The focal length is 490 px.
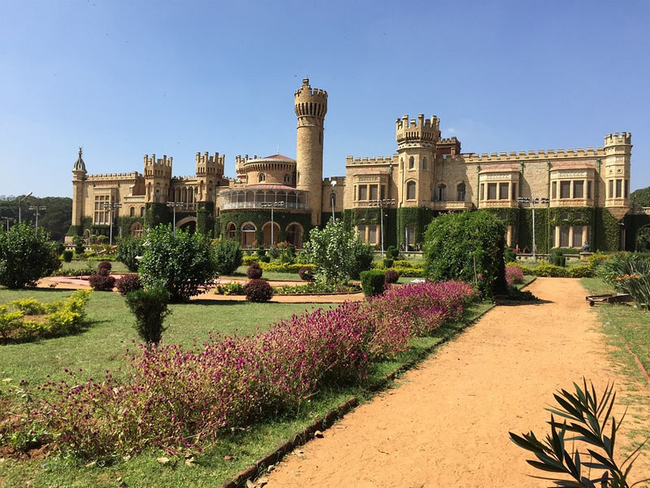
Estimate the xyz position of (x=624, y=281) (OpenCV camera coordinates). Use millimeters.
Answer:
(10227, 1291, 16750)

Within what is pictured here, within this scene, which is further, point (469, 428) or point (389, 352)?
point (389, 352)

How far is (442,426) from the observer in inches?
231

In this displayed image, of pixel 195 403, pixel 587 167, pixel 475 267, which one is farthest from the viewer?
pixel 587 167

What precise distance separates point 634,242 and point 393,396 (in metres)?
42.5

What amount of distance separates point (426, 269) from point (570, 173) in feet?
94.6

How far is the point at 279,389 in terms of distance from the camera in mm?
5898

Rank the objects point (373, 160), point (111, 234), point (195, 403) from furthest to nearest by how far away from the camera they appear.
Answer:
point (111, 234)
point (373, 160)
point (195, 403)

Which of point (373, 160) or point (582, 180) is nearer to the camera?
point (582, 180)

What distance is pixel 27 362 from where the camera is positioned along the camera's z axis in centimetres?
771

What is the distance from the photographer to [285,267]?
29.7m

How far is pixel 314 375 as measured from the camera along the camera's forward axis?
267 inches

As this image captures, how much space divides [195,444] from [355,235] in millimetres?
19894

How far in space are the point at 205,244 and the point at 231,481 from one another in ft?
42.1

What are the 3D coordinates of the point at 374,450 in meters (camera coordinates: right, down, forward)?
(0.53, 2.18, 5.17)

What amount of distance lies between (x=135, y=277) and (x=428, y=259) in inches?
413

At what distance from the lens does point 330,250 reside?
827 inches

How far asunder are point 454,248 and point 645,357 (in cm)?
905

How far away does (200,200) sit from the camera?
194 ft

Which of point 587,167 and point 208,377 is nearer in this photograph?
point 208,377

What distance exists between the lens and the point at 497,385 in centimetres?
745

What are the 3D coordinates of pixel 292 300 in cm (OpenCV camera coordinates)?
(-113, 199, 1730)

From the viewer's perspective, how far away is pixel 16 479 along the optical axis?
4188 mm
